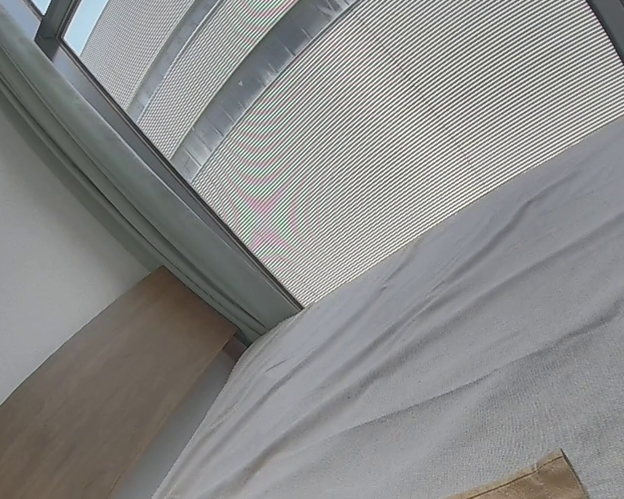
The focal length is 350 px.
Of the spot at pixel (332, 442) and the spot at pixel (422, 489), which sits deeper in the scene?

the spot at pixel (332, 442)

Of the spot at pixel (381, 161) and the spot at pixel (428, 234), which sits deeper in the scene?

the spot at pixel (381, 161)

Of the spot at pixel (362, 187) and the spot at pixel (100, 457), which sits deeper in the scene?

the spot at pixel (362, 187)

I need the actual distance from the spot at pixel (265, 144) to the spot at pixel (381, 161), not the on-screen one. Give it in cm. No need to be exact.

approximately 38 centimetres

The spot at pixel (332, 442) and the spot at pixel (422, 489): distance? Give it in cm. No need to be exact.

approximately 19 centimetres

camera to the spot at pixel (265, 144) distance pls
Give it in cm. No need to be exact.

approximately 118 centimetres

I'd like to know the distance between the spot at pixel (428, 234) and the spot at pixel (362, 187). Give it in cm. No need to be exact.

approximately 30 centimetres

